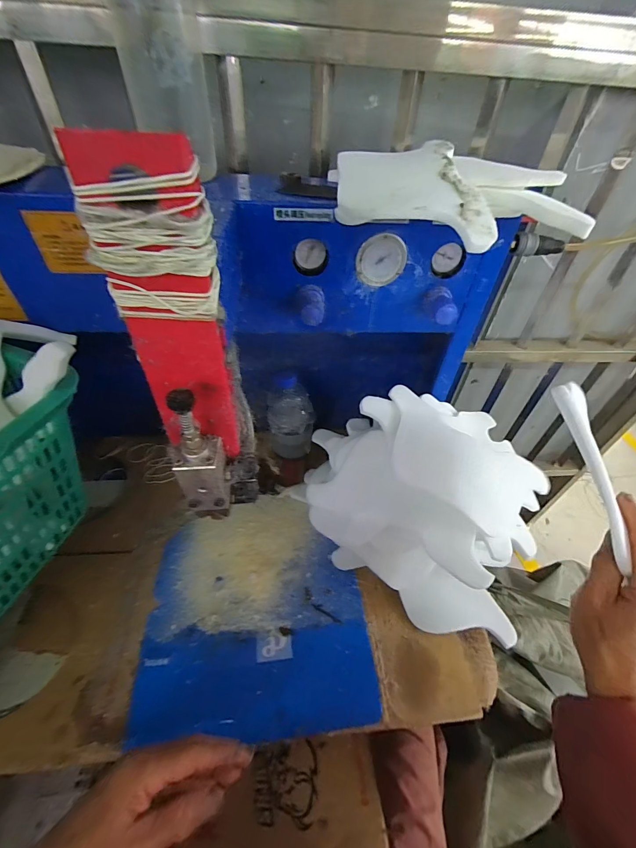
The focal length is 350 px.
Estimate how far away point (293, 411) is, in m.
0.62
